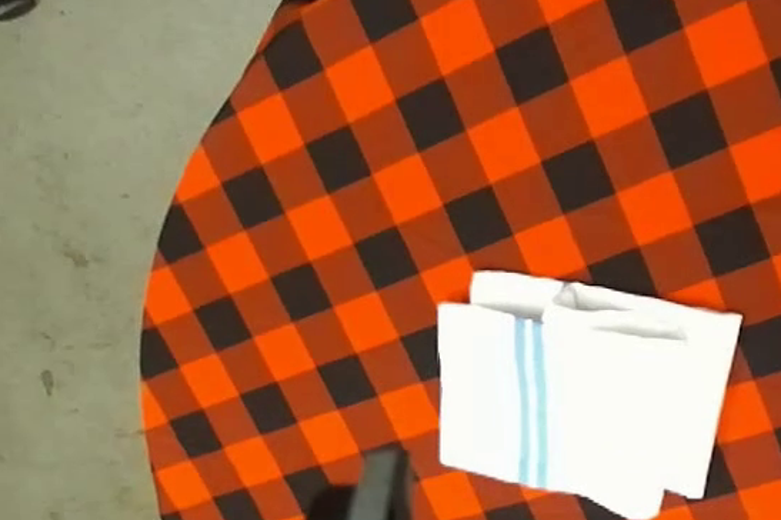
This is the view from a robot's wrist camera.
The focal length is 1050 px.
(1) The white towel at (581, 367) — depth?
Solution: 73.6 centimeters
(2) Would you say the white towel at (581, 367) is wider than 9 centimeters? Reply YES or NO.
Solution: YES
